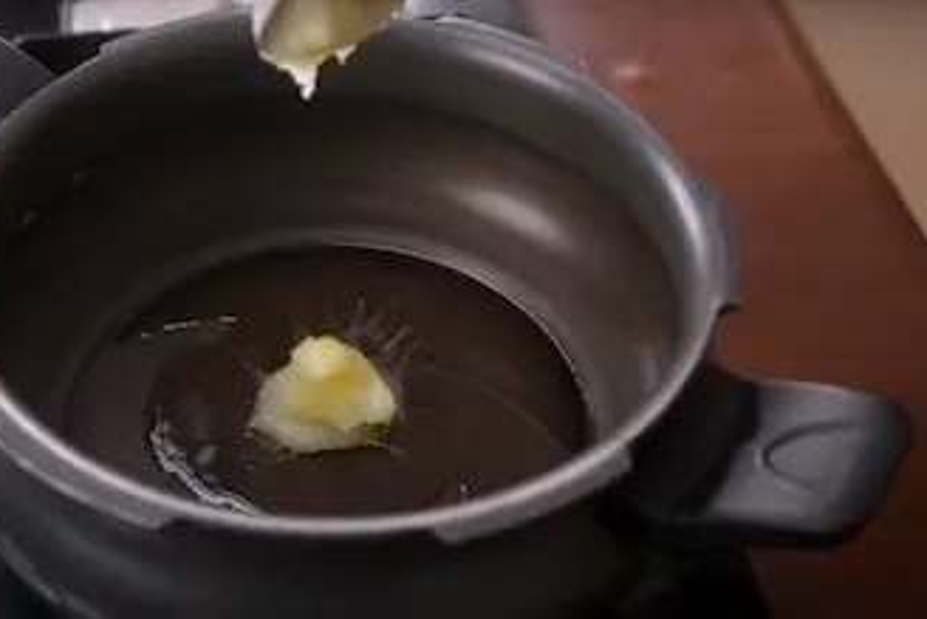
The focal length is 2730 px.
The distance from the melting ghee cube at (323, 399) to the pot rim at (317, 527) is 4.8in.
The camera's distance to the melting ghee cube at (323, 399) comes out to 31.5in.
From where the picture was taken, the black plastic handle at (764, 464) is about 28.4in away.
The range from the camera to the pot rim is 26.9in.
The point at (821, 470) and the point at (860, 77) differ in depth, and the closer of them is the point at (821, 470).
